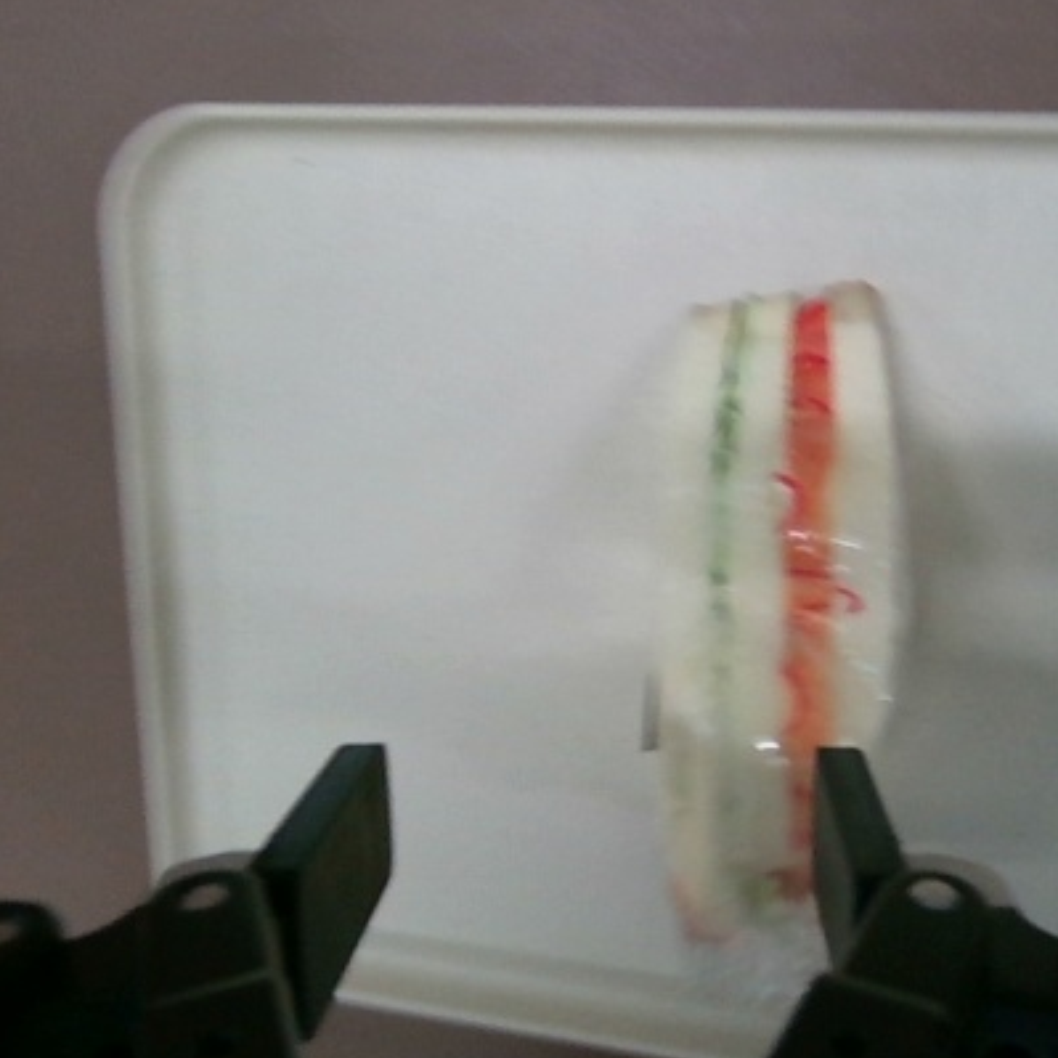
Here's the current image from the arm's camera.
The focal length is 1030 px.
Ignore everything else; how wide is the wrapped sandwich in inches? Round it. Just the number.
2
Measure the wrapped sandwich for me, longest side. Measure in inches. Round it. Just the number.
6
